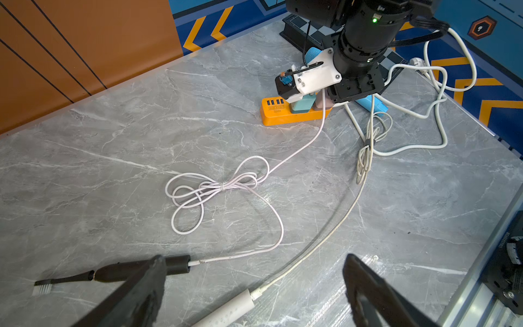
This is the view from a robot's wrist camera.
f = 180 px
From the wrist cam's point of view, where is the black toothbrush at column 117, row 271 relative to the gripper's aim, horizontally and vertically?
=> 20.7 cm to the left and 17.4 cm down
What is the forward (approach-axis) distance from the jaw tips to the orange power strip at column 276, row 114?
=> approximately 33.2 cm
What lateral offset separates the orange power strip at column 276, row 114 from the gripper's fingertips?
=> 4.5 cm to the right
